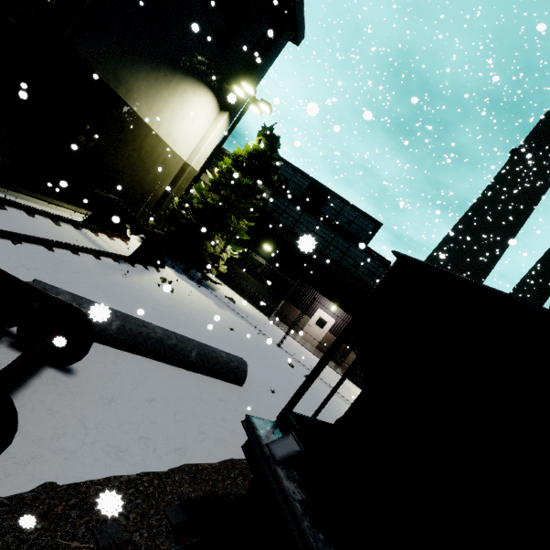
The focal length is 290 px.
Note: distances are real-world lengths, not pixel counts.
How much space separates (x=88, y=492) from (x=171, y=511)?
1014 mm

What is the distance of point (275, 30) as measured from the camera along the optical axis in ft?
56.3

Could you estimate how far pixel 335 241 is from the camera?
64.9ft

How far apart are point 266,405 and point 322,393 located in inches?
211

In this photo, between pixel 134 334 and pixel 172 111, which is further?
pixel 172 111

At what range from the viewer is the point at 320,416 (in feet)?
33.4

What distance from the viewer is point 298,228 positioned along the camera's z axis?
20156 mm

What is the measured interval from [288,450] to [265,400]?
5357 mm

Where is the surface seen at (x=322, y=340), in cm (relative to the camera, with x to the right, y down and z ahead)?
(345, 479, 2137)

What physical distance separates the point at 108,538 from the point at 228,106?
1928cm

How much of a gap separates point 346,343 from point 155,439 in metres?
18.1

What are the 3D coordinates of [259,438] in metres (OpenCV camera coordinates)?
(-0.19, 1.95, 3.48)

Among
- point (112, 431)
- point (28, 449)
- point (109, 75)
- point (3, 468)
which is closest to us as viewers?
point (3, 468)

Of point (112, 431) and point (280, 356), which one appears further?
point (280, 356)

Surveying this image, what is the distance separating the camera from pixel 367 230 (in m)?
22.5

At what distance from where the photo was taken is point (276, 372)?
36.9 ft

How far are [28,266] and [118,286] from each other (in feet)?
8.07

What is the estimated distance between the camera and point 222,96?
16.9 metres

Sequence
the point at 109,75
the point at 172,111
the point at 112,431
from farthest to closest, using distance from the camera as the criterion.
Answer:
the point at 172,111 > the point at 109,75 > the point at 112,431

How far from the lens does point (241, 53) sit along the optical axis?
1603 cm

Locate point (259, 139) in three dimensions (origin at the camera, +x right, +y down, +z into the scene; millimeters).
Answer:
(-938, -8039, 17402)

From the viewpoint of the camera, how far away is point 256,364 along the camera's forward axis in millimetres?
10606

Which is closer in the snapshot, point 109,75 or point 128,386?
point 128,386
